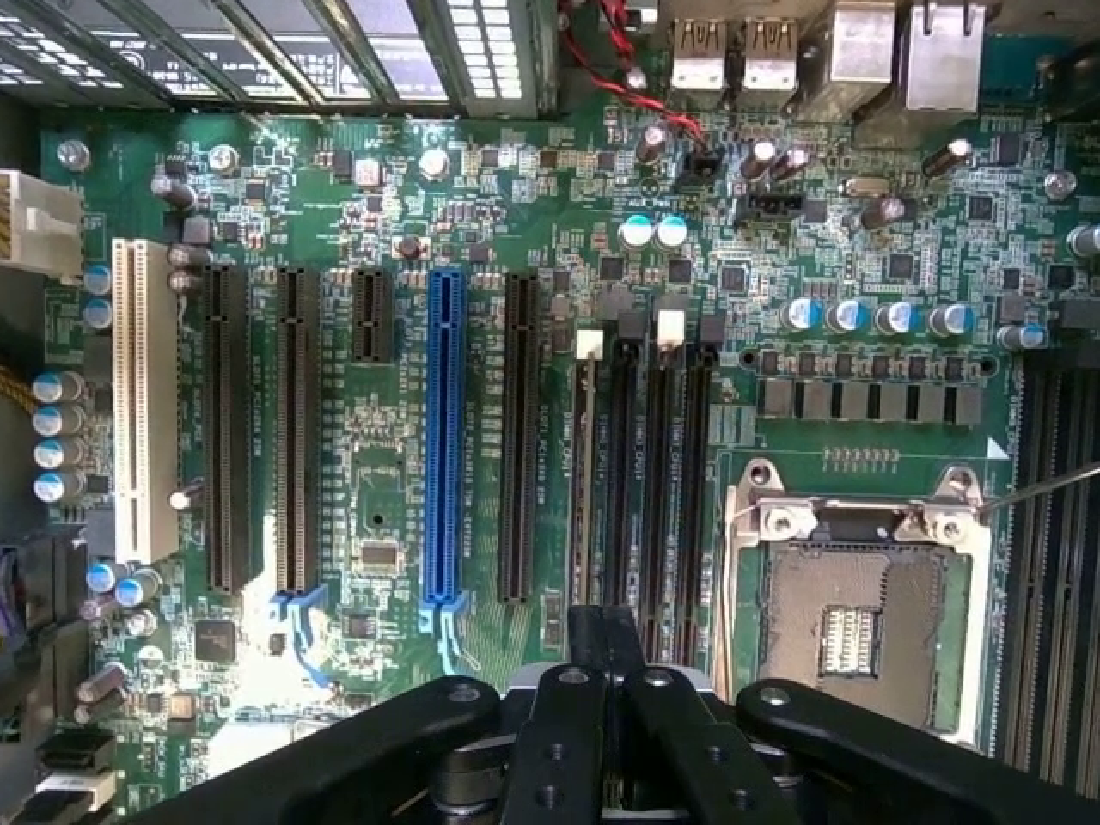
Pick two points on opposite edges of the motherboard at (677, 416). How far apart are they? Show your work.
Actual size ≈ 27.2 cm
Edge pixels: (40, 461), (1024, 392)
Size in pixels = √((1024 − 40)² + (461 − 392)²) = 986 px
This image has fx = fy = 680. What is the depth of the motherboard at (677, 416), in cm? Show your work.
Depth = focal length × actual size ÷ size in pixels = 680 × 27.2 ÷ 986 = 18.8 cm
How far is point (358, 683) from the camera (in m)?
0.195
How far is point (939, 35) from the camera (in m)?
0.151
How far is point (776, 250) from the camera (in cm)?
18.4
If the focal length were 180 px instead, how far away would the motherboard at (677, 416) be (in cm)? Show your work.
Depth = focal length × actual size ÷ size in pixels = 180 × 27.2 ÷ 986 = 5.0 cm
